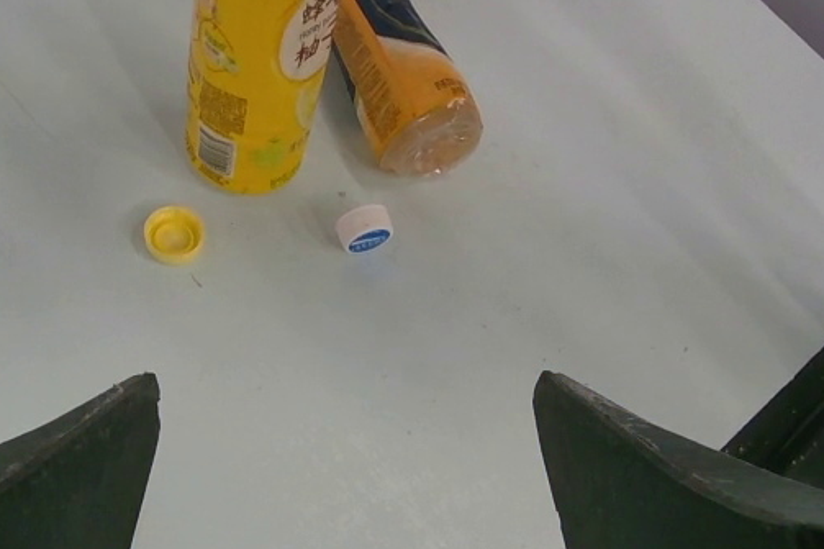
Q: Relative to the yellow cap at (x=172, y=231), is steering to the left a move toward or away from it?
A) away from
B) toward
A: B)
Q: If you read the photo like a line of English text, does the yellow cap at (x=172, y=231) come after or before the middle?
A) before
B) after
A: A)
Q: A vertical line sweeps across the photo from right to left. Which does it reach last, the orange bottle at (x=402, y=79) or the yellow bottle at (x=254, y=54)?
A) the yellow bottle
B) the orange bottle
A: A)
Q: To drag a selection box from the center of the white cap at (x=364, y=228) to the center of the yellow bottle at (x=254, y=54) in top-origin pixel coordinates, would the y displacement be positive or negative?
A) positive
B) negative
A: B)
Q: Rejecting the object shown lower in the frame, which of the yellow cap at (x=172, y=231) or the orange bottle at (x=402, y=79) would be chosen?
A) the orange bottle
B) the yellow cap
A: A)
